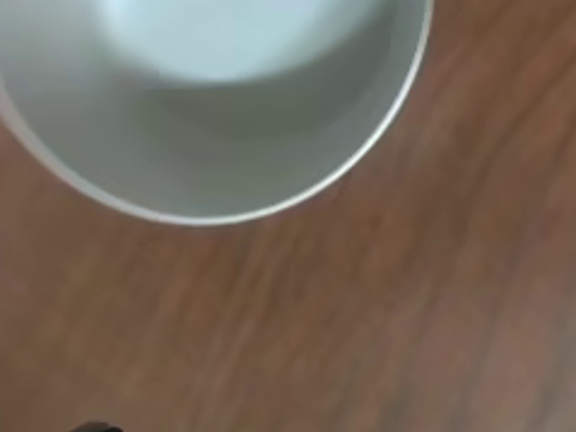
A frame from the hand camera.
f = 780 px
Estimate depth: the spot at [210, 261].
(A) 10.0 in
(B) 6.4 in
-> A
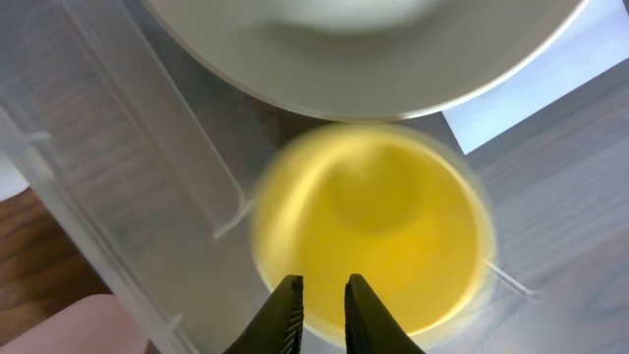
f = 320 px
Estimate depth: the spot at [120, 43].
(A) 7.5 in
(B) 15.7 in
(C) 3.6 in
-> A
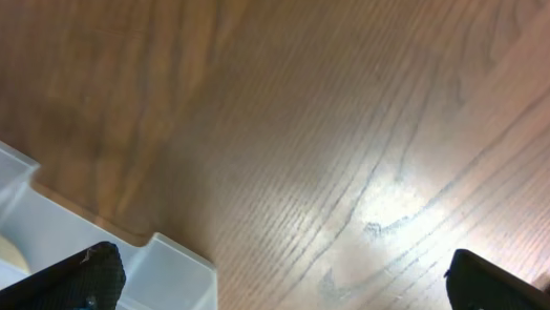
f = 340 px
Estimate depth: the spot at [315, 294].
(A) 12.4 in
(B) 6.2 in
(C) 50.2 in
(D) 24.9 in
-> A
